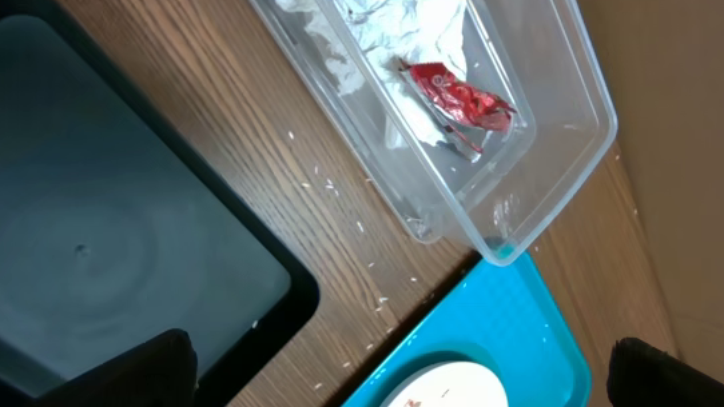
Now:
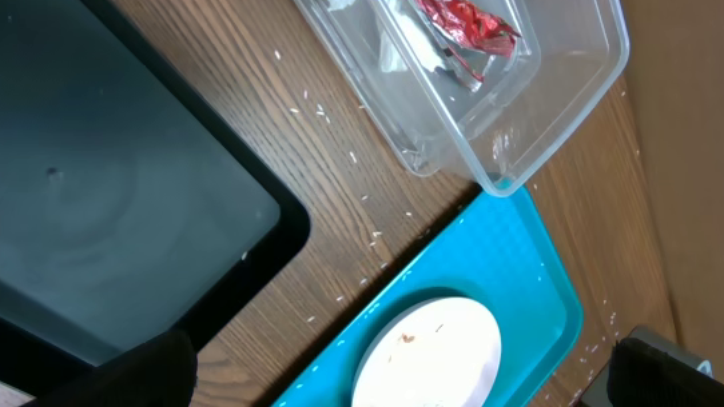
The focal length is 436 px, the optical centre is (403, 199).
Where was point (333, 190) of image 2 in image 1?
[341, 258]
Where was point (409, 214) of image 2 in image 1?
[414, 279]
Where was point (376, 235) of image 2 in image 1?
[381, 301]
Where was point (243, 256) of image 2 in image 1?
[254, 325]
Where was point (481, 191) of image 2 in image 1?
[482, 258]
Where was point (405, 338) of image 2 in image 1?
[411, 404]
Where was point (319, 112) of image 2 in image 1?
[329, 186]
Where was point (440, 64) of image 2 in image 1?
[441, 139]
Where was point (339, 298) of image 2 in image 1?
[346, 364]
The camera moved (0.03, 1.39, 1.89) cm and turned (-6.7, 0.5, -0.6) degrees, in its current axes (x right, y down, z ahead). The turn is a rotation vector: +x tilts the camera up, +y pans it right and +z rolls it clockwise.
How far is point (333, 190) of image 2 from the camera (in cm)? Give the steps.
Match in image 1: (341, 258)
Lens distortion: small
Corrected for the turn = (341, 258) rotated by (6.7, -0.5, 0.6) degrees = (337, 206)
Disparity in y = 206 - 190 = 16 px
Pixels from centre = 206 - 199 = 7 px
Depth = (focal length * move down - pixels from centre * move ahead) / disparity = (436 * 1.39 - 7 * 1.89) / 16 = (606.04 - 13.23) / 16 = 592.81 / 16 = 37.1 cm
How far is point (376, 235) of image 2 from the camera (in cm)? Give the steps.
Match in image 1: (381, 301)
Lens distortion: small
Corrected for the turn = (381, 301) rotated by (6.7, -0.5, 0.6) degrees = (377, 248)
Disparity in y = 248 - 235 = 13 px
Pixels from centre = 248 - 199 = 49 px
Depth = (focal length * move down - pixels from centre * move ahead) / disparity = (436 * 1.39 - 49 * 1.89) / 13 = (606.04 - 92.61) / 13 = 513.43 / 13 = 39.5 cm
